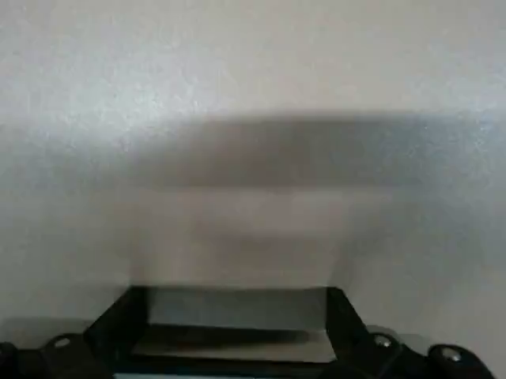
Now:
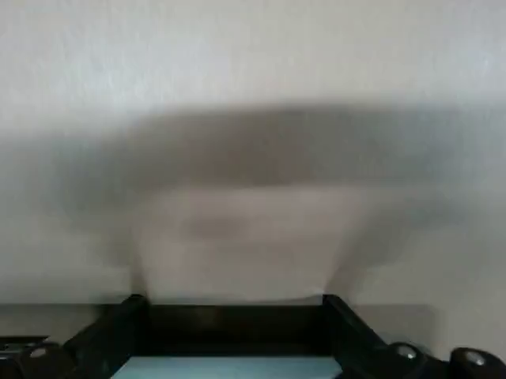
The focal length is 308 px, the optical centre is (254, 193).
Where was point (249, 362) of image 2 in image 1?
out of view
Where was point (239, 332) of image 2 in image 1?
out of view
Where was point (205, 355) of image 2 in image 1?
out of view
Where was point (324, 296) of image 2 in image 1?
on the gripper
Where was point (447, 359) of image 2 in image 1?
on the gripper
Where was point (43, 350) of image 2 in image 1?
on the gripper
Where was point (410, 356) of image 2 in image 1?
on the gripper
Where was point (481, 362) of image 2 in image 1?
on the gripper
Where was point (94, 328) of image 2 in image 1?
on the gripper
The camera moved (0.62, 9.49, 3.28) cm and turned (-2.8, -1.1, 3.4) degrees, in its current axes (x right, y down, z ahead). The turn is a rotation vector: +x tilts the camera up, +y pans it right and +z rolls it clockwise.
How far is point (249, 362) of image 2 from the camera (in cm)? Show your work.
Same point in image 1: out of view, so can't triangulate
Estimated depth ≈ 13.1 cm
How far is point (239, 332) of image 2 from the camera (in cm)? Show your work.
Same point in image 1: out of view, so can't triangulate
Estimated depth ≈ 13.7 cm
